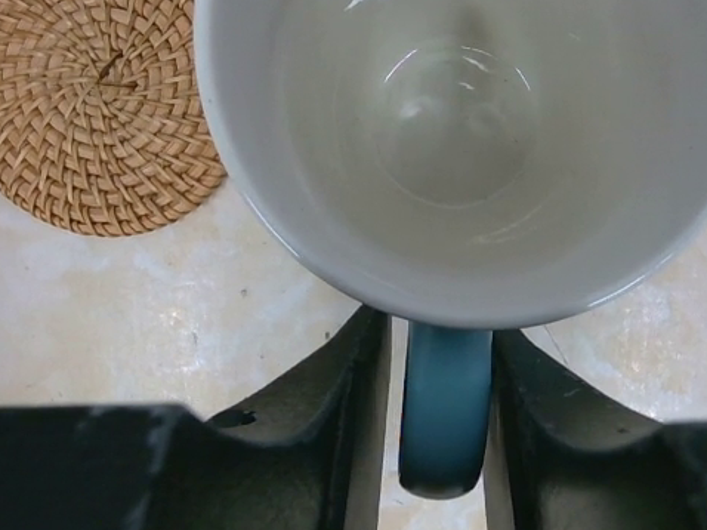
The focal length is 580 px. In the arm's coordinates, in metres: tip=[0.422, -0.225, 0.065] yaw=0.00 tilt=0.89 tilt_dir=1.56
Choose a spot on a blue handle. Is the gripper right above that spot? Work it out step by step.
Blue handle: pixel (444, 406)
Where the gripper would land: (432, 310)
Gap right in the image ≈ 0.003 m
Gap up in the image ≈ -0.009 m
Image right, in the arm's axes = (cos(yaw), sin(yaw)) = (cos(0.00), sin(0.00)) = (1.000, 0.000)
Image up, in the arm's axes = (-sin(yaw), cos(yaw)) = (0.000, 1.000)
Move = gap right · image right + gap up · image up = 0.003 · (1.000, 0.000) + (-0.009) · (0.000, 1.000) = (0.003, -0.009) m
New position = tip + move = (0.422, -0.225) + (0.003, -0.009) = (0.425, -0.234) m
Distance to move = √(0.003² + (-0.009)²) = 0.009 m
Lined up (within 0.02 m)? 0.009 < 0.02, so yes
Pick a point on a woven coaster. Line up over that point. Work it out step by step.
Woven coaster: pixel (89, 79)
Where the gripper would land: (432, 310)
Gap right in the image ≈ -0.109 m
Gap up in the image ≈ 0.071 m
Image right, in the arm's axes = (cos(yaw), sin(yaw)) = (cos(0.00), sin(0.00)) = (1.000, 0.000)
Image up, in the arm's axes = (-sin(yaw), cos(yaw)) = (0.000, 1.000)
Move = gap right · image right + gap up · image up = -0.109 · (1.000, 0.000) + 0.071 · (0.000, 1.000) = (-0.109, 0.071) m
New position = tip + move = (0.422, -0.225) + (-0.109, 0.071) = (0.313, -0.154) m
Distance to move = √((-0.109)² + 0.071²) = 0.130 m
Lined up to begin with (within 0.02 m)? 0.130 ≥ 0.02, so no
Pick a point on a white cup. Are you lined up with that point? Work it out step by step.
White cup: pixel (481, 88)
Where the gripper would land: (432, 310)
Gap right in the image ≈ 0.014 m
Gap up in the image ≈ 0.060 m
Image right, in the arm's axes = (cos(yaw), sin(yaw)) = (cos(0.00), sin(0.00)) = (1.000, 0.000)
Image up, in the arm's axes = (-sin(yaw), cos(yaw)) = (0.000, 1.000)
Move = gap right · image right + gap up · image up = 0.014 · (1.000, 0.000) + 0.060 · (0.000, 1.000) = (0.014, 0.060) m
New position = tip + move = (0.422, -0.225) + (0.014, 0.060) = (0.436, -0.165) m
Distance to move = √(0.014² + 0.060²) = 0.062 m
Lined up (within 0.02 m)? 0.062 ≥ 0.02, so no
